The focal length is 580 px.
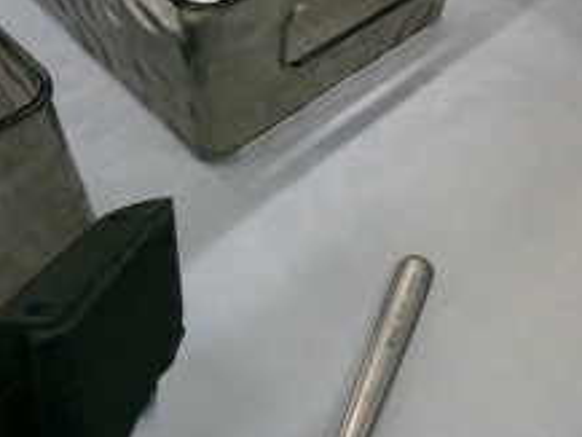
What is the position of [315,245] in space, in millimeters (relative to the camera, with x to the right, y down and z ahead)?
(9, 10, 215)

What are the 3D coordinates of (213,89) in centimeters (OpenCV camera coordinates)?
(-2.5, -4.3, 19.5)

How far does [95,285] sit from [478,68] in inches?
9.42

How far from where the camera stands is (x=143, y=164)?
0.229 meters

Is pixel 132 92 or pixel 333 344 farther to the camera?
pixel 132 92

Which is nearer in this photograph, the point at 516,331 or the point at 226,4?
the point at 226,4

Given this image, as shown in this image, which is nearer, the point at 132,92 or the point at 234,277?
the point at 234,277

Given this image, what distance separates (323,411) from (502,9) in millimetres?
226

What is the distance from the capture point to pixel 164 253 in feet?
0.308

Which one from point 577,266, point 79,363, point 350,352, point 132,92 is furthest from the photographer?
point 132,92

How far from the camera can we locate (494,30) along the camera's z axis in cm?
28.4

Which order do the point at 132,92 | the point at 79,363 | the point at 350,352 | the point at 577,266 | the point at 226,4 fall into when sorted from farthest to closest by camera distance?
the point at 132,92 > the point at 577,266 > the point at 350,352 > the point at 226,4 > the point at 79,363

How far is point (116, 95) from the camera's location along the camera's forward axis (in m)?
0.246

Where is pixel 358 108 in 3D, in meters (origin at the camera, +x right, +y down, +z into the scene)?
(0.030, -0.048, 0.251)

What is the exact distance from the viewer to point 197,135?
8.62 inches

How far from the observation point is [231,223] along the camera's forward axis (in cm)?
21.8

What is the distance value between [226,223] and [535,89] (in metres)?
0.160

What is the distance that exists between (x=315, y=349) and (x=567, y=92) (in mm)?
176

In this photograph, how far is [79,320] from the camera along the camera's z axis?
69 millimetres

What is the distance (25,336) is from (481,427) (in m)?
0.158

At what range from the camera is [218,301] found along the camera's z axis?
202 millimetres

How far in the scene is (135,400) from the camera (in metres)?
0.084

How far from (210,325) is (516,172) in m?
0.139
